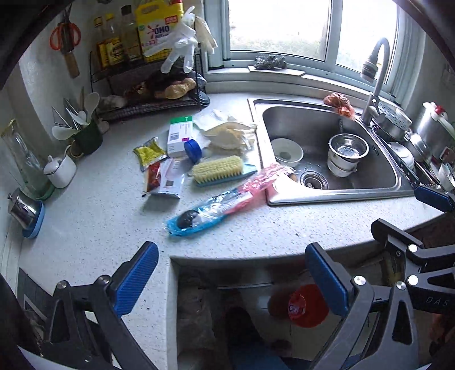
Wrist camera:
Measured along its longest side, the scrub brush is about 110 mm.
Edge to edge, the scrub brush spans 41 mm.
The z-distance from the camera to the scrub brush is 299 mm.
